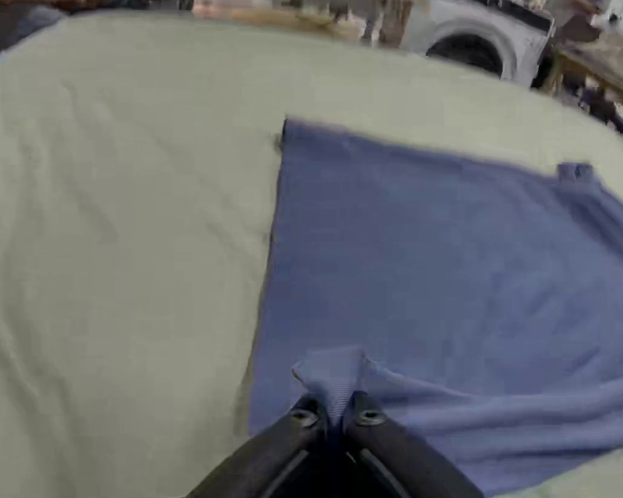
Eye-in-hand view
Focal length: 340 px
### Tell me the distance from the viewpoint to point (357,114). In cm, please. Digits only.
47

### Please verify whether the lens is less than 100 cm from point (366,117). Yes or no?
Yes.

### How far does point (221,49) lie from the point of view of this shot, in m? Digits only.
0.59

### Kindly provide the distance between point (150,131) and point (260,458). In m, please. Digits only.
0.38

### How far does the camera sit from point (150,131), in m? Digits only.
0.36

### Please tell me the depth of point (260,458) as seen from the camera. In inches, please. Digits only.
3

